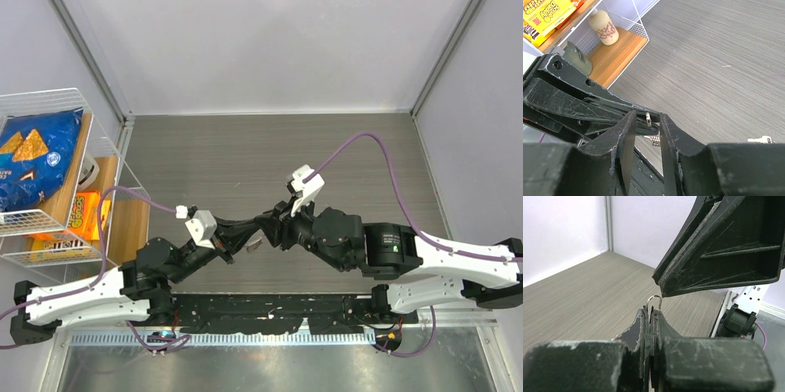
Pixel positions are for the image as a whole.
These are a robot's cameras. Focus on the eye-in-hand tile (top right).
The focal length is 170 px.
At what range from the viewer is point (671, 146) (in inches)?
3.15

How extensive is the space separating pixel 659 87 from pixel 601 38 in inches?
12.28

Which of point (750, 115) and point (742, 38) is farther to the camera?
point (742, 38)

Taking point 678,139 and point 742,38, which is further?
point 742,38

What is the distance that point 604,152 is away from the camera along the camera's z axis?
65 mm

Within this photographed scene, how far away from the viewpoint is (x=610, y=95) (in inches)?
6.85

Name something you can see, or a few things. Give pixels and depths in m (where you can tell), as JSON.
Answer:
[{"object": "small silvery key", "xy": [656, 141]}, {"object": "small bottle", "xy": [603, 30], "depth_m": 0.629}]

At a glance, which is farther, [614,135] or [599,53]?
[599,53]

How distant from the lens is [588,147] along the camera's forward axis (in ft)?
0.244

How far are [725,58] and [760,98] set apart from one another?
0.535ft

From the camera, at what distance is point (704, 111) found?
1.636ft

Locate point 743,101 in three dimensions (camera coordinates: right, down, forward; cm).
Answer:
(24.8, 0.9, 48.5)

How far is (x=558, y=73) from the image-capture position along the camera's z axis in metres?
0.153

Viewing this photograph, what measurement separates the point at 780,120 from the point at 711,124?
0.169 metres

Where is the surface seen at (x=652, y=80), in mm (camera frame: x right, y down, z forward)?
(-7, -61, 590)

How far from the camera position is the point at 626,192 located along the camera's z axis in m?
0.103

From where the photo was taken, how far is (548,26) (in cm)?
38.8

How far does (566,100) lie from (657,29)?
0.606 meters
